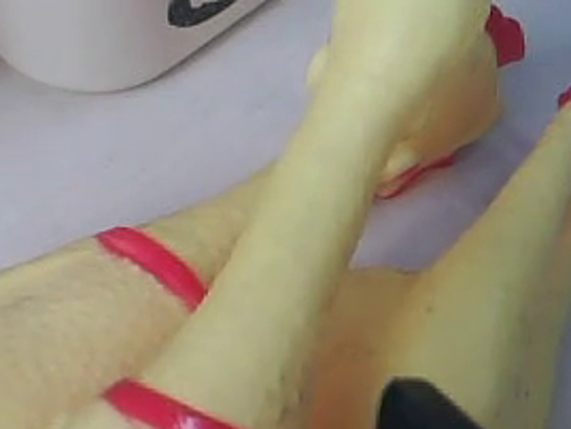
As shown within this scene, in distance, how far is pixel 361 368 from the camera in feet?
0.874

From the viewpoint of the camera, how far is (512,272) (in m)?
0.283

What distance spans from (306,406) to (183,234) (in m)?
0.095

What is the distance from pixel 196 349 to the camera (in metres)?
0.223

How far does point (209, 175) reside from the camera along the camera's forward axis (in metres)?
0.374

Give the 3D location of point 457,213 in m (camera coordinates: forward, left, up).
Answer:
(0.378, -0.060, 0.001)

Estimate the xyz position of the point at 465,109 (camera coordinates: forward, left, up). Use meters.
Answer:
(0.357, -0.059, 0.035)

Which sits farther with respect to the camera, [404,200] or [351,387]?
[404,200]

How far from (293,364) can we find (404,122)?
0.213 feet

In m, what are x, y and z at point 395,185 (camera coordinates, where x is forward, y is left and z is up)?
(0.365, -0.037, 0.010)

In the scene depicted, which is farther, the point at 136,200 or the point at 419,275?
the point at 136,200

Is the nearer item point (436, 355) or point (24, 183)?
point (436, 355)

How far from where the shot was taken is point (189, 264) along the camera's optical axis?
302 millimetres

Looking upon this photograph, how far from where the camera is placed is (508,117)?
0.402 metres

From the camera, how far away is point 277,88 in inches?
15.56

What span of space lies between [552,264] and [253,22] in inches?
6.40

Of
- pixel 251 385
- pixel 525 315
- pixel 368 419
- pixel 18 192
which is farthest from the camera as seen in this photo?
pixel 18 192

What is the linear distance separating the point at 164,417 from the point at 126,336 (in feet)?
0.231

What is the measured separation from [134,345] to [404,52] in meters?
0.106

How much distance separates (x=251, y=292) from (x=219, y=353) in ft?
0.051

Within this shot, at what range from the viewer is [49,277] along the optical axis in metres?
0.291

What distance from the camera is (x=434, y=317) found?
27.3 centimetres

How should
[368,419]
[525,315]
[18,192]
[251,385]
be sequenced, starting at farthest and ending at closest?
[18,192], [525,315], [368,419], [251,385]
